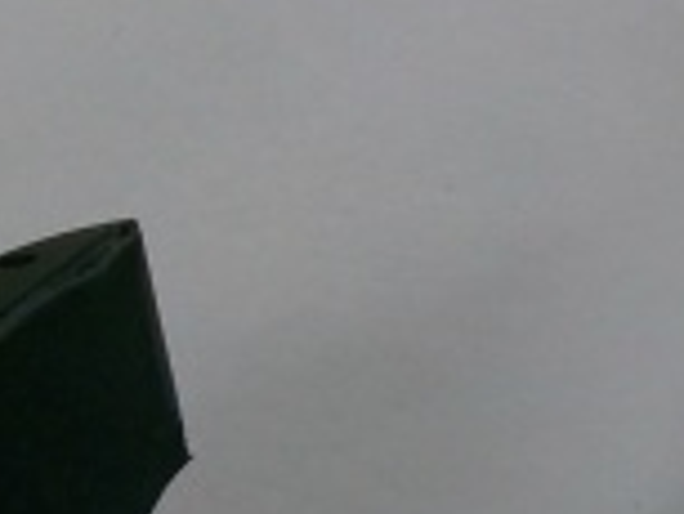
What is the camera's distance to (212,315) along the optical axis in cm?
20.9

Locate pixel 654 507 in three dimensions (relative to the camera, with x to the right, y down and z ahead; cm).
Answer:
(5.5, 4.5, 16.4)

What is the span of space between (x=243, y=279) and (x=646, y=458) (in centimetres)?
9.2

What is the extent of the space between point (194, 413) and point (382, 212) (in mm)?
60

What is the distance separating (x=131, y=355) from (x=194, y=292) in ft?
0.411

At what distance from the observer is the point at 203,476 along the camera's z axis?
0.185 m

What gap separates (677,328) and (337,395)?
6.9cm

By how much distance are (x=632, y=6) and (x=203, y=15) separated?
0.112m

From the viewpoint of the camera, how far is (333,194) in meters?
0.225

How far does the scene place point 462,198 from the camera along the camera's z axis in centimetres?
21.9

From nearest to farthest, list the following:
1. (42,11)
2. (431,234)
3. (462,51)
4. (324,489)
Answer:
(324,489) < (431,234) < (462,51) < (42,11)

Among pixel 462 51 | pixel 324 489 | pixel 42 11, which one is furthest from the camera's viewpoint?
pixel 42 11

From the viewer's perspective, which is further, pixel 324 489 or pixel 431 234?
pixel 431 234

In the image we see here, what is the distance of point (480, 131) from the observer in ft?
0.761

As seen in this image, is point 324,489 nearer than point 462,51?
Yes

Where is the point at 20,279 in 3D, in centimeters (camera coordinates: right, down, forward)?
(-2.4, 0.2, 8.3)

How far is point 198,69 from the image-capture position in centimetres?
26.0

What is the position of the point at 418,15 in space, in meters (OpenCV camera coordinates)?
(0.021, -0.063, 0.262)

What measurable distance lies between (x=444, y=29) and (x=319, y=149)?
0.167 ft

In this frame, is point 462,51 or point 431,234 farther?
point 462,51

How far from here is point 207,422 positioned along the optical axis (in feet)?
0.630

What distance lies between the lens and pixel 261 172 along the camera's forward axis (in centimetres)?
23.3

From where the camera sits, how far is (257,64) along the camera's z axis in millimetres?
258
